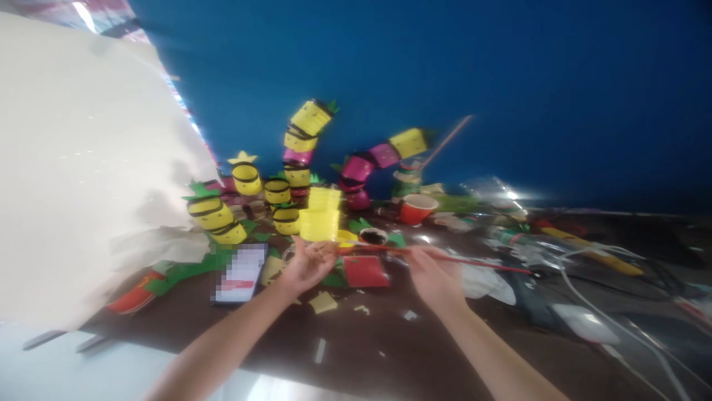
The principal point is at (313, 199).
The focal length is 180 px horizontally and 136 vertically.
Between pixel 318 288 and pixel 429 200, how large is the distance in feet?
1.22

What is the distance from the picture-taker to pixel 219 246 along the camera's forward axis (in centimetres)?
39.1

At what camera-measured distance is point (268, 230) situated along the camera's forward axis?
18.94 inches

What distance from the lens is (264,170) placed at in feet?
1.49

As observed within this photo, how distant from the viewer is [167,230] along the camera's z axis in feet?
1.32

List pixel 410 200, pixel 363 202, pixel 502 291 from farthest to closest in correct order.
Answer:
pixel 363 202 > pixel 410 200 > pixel 502 291

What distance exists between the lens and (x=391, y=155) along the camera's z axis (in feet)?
1.24

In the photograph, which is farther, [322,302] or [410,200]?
[410,200]

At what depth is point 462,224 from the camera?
431 mm

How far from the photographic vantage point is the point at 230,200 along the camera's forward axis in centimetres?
48.9

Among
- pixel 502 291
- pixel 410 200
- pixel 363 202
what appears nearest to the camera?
pixel 502 291

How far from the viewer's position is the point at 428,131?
0.40 m

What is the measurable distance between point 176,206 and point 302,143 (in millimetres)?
367

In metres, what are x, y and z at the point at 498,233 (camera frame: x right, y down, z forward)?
(0.415, 0.100, 0.397)

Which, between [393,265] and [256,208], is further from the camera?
[256,208]

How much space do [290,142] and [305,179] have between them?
0.385 feet

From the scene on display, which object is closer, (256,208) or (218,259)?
(218,259)

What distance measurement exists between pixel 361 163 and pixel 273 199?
0.24m

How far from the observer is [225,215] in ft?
1.17

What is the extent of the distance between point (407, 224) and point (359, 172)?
0.24 metres

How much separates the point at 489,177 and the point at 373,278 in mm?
401

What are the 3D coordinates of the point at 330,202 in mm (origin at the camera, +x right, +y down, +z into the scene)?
(37, 6, 384)

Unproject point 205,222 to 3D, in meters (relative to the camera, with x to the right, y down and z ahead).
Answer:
(-0.209, 0.058, 0.343)
